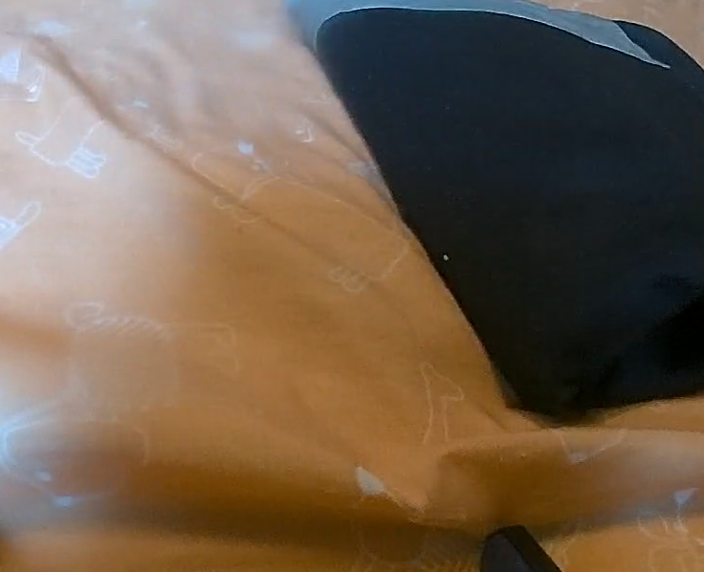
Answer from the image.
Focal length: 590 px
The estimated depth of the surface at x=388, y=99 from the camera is 10.1in.
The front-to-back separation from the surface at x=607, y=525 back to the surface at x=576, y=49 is 6.8in.
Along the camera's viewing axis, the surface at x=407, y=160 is 9.1in out.
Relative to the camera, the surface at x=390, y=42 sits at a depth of 11.3in.
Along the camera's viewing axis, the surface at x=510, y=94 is 9.7in out.
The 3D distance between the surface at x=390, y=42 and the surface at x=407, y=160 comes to 3.7in.
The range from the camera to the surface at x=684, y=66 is 12.8in.
